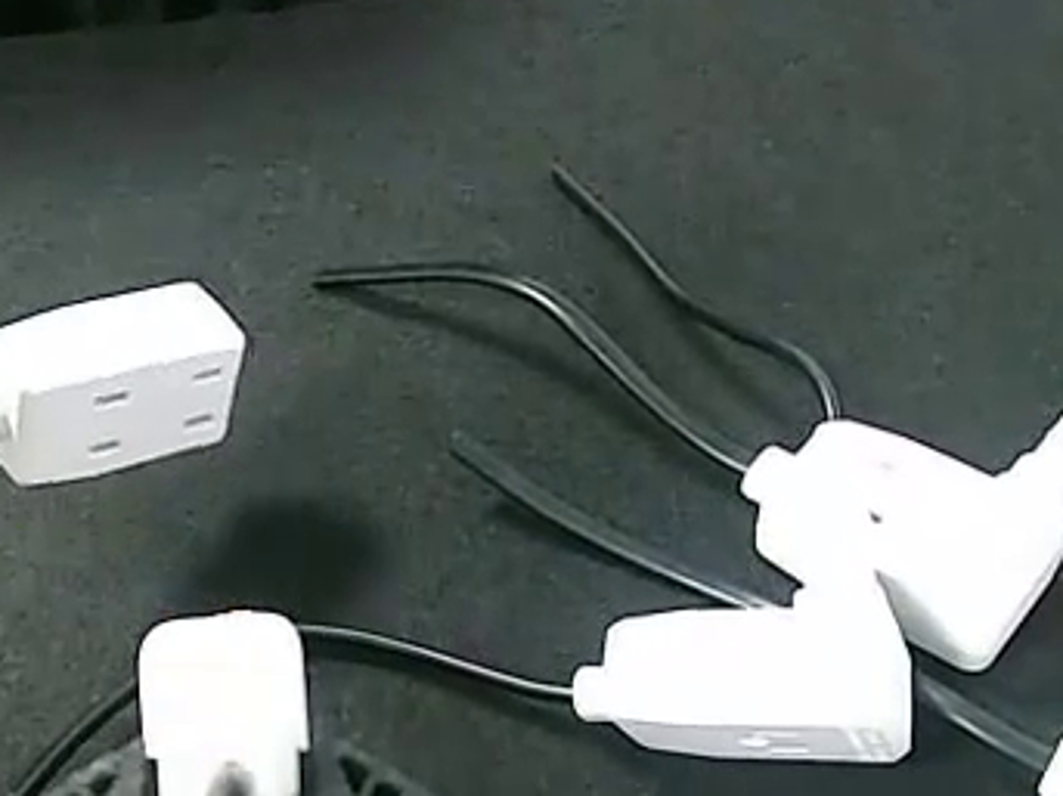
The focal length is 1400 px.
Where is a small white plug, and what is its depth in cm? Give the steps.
Position in the image: (807, 682)
Edge pixels: (587, 667), (909, 667)
Span in pixels = 909 - 587 = 322 px
Physical span ≈ 5.6 cm
Distance = focal length * physical span / span in pixels = 1400 * 5.6 / 322 = 24.3 cm
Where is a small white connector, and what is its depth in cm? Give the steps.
Position in the image: (97, 388)
Edge pixels: (80, 305), (121, 467)
Span in pixels = sqrt((121 - 80)^2 + (467 - 305)^2) = 167 px
Physical span ≈ 3.4 cm
Distance = focal length * physical span / span in pixels = 1400 * 3.4 / 167 = 28.5 cm
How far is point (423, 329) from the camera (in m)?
0.332
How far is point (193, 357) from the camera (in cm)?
28.1
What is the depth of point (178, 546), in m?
0.317
